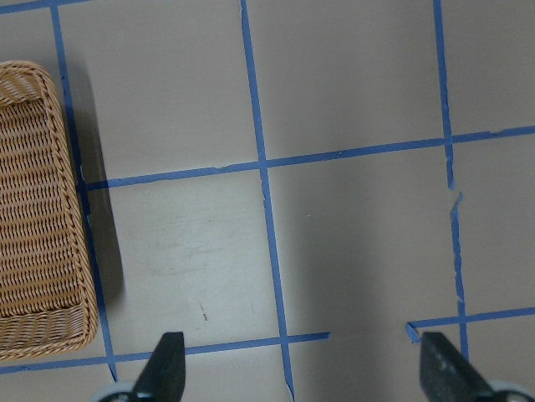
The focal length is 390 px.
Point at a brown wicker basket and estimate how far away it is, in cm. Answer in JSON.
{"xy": [47, 291], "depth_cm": 50.9}
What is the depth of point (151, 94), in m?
0.498
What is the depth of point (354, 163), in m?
0.501
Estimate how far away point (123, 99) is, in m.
0.499
